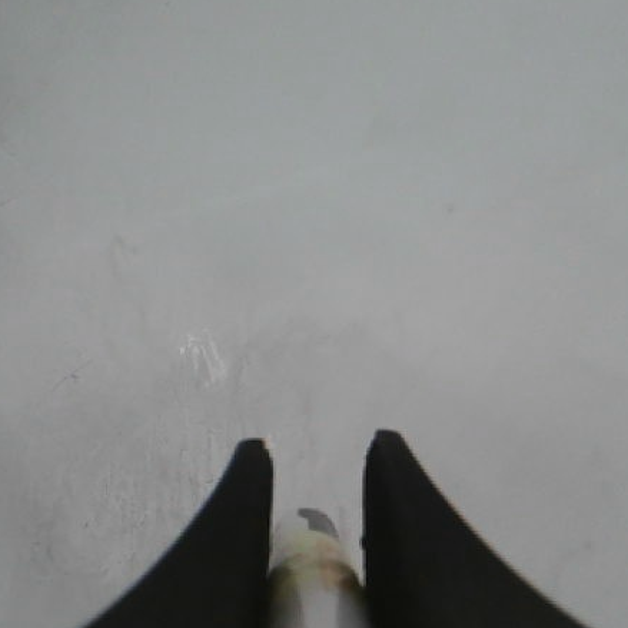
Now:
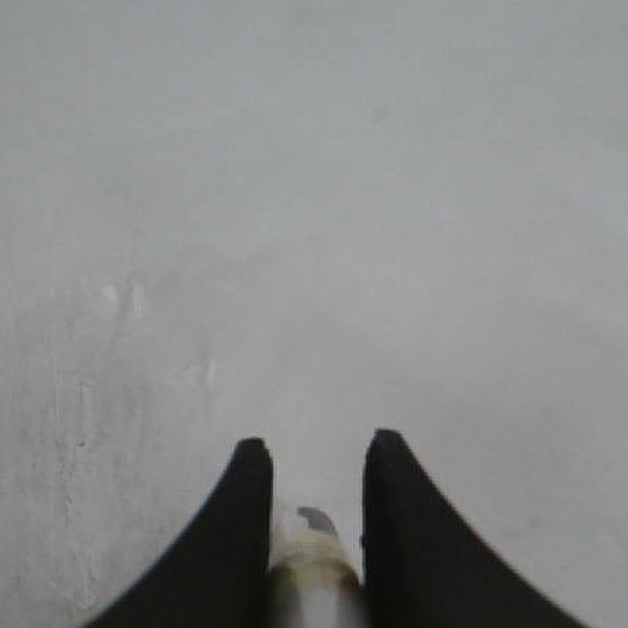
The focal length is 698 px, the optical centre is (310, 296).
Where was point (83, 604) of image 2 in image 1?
hidden
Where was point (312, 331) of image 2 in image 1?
[398, 387]
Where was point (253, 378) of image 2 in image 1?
[350, 426]
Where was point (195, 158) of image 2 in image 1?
[296, 246]
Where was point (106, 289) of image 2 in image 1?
[226, 354]
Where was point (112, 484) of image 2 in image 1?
hidden
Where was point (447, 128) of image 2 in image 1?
[505, 219]
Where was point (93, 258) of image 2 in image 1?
[215, 328]
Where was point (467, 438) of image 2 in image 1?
[530, 475]
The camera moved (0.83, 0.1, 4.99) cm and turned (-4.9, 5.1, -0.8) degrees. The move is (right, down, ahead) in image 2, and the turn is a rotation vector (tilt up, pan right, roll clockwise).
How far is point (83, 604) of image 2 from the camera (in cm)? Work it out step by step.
In image 1: hidden, so can't triangulate
Estimated depth ~ 20.1 cm
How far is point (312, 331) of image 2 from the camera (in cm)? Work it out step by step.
In image 1: (398, 387)
Lens distortion: small
Without the rotation = (398, 387) rotated by (4.9, -5.1, 0.8) degrees = (334, 327)
Shift in x = 334 - 312 = 22 px
Pixels from centre = 334 - 310 = 24 px
Depth = (focal length * move right - pixels from centre * move ahead) / shift = (698 * 0.83 - 24 * 4.99) / 22 = (579.34 - 119.76) / 22 = 459.58 / 22 = 20.9 cm
